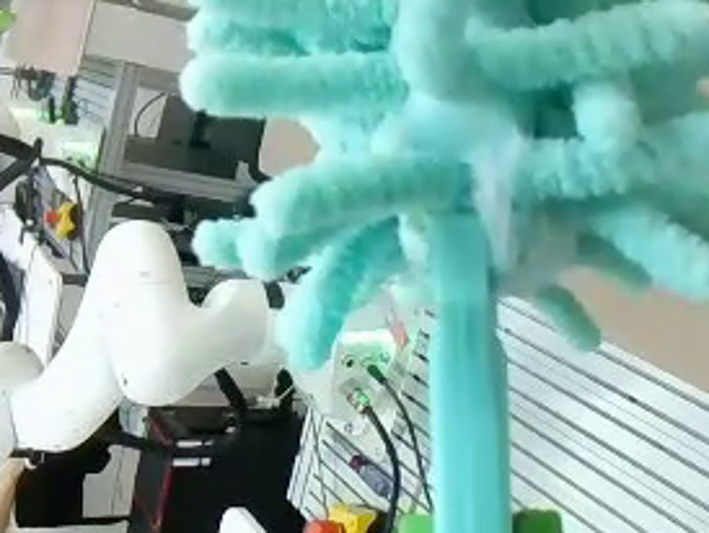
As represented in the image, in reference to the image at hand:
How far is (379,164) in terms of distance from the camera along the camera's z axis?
106 millimetres

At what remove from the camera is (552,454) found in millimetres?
1025

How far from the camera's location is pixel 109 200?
2597mm

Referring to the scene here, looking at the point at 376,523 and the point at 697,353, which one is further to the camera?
the point at 376,523

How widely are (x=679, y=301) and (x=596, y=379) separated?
0.853 feet

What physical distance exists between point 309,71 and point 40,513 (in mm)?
3220

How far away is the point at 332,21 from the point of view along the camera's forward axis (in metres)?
0.110

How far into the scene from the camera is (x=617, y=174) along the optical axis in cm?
9.9

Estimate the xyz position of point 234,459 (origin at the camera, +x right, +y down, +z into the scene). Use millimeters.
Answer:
(-351, 548, 2628)

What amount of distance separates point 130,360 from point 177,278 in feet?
0.415

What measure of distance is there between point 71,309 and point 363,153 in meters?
2.665

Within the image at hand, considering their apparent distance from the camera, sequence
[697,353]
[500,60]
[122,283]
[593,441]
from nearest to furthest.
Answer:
1. [500,60]
2. [697,353]
3. [593,441]
4. [122,283]

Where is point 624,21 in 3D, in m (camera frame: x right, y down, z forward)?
(0.028, -0.027, 0.095)

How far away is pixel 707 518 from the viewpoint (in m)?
0.835

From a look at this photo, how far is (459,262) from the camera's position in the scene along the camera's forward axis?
4.24 inches

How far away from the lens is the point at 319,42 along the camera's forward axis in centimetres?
11.2

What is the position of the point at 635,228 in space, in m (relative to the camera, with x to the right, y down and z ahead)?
(0.033, -0.005, 0.105)

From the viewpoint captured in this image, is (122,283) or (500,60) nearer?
(500,60)

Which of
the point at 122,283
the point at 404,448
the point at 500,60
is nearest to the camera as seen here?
the point at 500,60

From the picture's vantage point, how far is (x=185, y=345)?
1.111 meters

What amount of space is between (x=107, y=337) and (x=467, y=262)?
3.513 feet

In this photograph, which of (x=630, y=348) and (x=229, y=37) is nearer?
(x=229, y=37)
